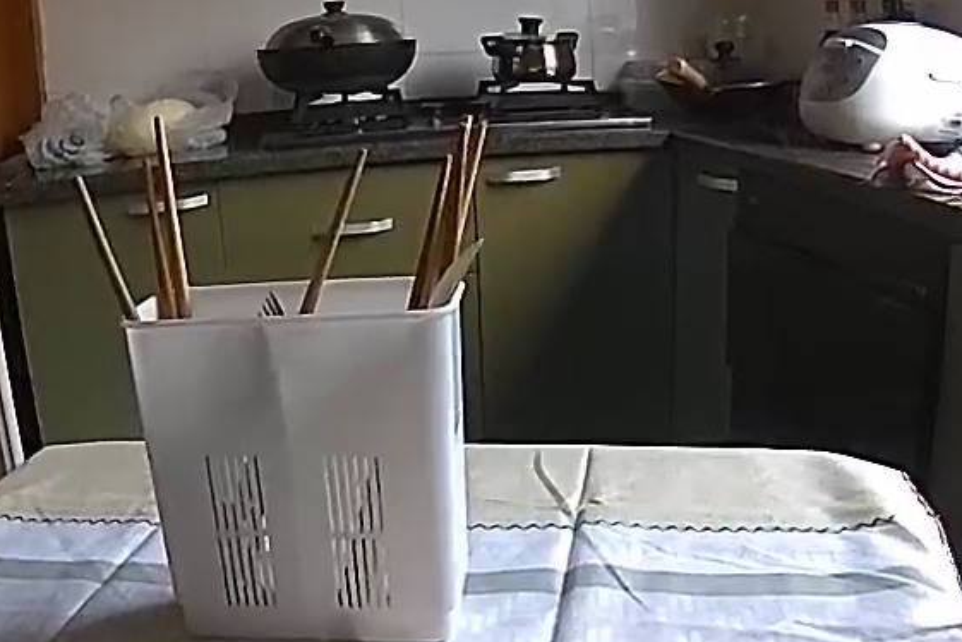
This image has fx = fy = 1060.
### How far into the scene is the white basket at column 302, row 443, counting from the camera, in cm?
44.8 centimeters.

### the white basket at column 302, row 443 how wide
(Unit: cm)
14.0 centimeters.

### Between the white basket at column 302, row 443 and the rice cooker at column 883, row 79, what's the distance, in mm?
1444 millimeters.

